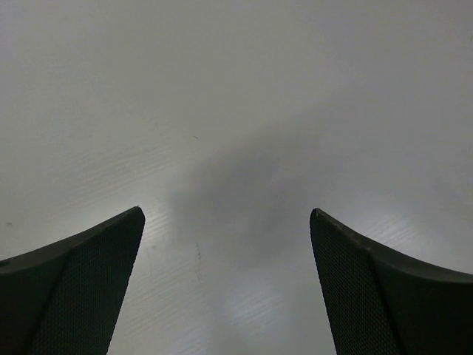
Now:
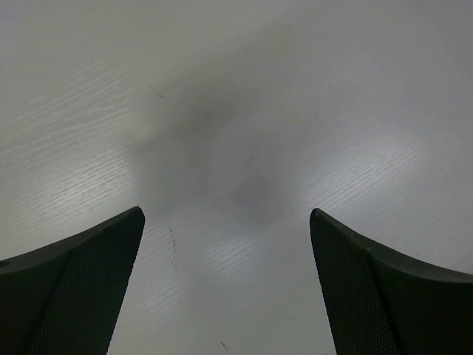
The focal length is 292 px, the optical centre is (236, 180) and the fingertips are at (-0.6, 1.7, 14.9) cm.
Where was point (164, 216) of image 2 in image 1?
[191, 234]
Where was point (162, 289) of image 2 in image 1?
[186, 295]
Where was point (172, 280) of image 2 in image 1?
[196, 287]
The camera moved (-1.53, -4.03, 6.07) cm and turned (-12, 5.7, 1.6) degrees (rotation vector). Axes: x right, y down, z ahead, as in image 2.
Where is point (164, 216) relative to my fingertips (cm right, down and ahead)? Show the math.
Same point in image 1: (191, 234)
Lens distortion: small
Corrected for the turn = (191, 234) rotated by (12, -5.7, -1.6) degrees = (162, 174)
Parallax in y = 174 - 216 = -42 px
Pixels from centre = 174 - 180 = -6 px
Depth = (focal length · move down - pixels from centre · move ahead) / parallax = (292 · (-4.03) - (-6) · 6.07) / (-42) = (-1176.76 - (-36.42)) / (-42) = -1140.34 / (-42) = 27.2 cm
Right of the camera = (x - centre x) · depth / focal length = (164 - 236) · 27.2 / 292 = -6.7 cm
Down from the camera = (y - centre y) · depth / focal length = (216 - 180) · 27.2 / 292 = 3.4 cm
From the fingertips = (right, down, depth) - fingertips = (-6.7, 3.4, 27.2) - (-0.6, 1.7, 14.9) = (-6.1, 1.7, 12.3) cm
Is that point where the fingertips would close? no
